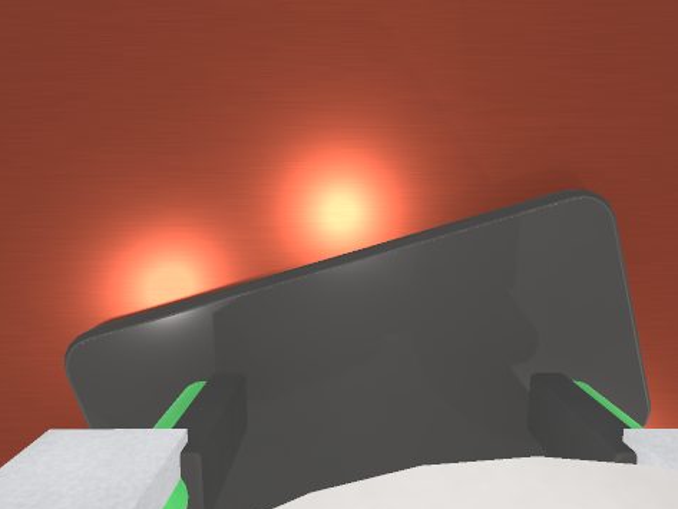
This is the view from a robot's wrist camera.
(1) Tell me if the phone near x=386, y=350 is beyond 6 centimeters from the camera.
Solution: Yes
(2) Tell me the distance from the viewpoint to the spot at pixel x=503, y=258. Give it in cm. A rough figure will do. Number only.
Solution: 11
(3) camera to the spot at pixel x=129, y=244 distance pls
Give it in cm. A rough figure will do. Number only.
Solution: 12
(4) How far does the camera sit from the spot at pixel x=220, y=334? Give it in cm. A rough figure will do. Number only.
Solution: 11
(5) I'd like the distance from the camera to the spot at pixel x=422, y=2. Give it in cm. A rough figure will do. Number only.
Solution: 11
